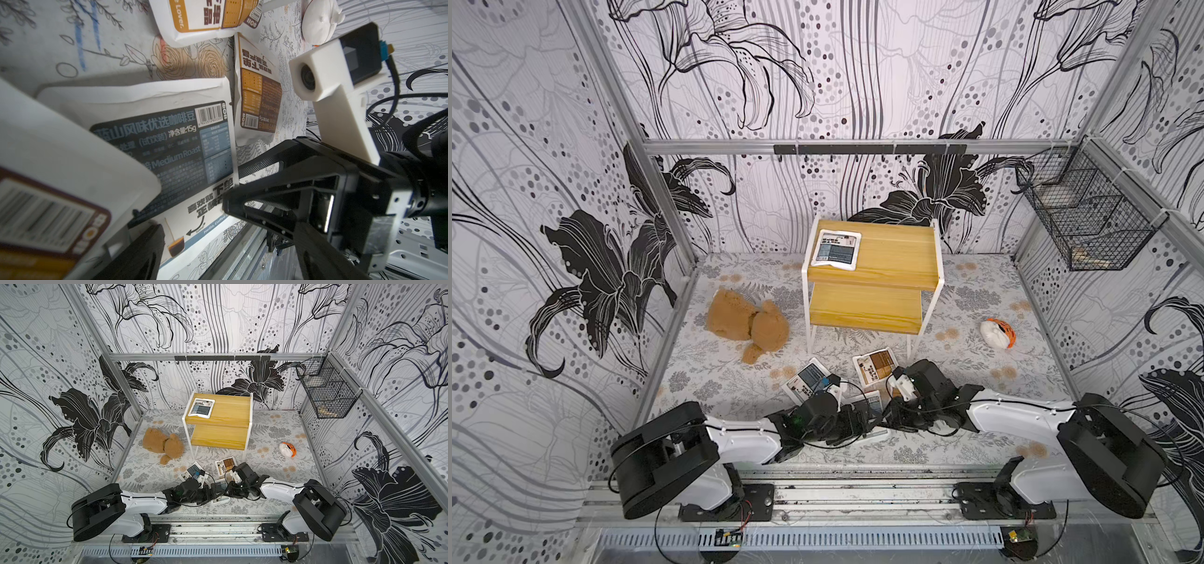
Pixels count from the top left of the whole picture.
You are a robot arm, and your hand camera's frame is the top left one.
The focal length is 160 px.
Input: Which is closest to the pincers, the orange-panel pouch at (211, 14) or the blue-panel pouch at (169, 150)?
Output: the blue-panel pouch
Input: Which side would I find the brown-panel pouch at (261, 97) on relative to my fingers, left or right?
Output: right
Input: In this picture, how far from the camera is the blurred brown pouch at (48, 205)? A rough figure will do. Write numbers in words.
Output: forty-two millimetres
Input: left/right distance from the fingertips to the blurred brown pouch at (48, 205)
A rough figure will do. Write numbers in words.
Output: left forty-eight millimetres
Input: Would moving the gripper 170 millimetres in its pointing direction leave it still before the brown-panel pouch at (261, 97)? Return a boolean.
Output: false
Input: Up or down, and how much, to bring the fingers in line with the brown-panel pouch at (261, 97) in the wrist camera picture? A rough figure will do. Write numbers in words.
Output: up fifty-one millimetres
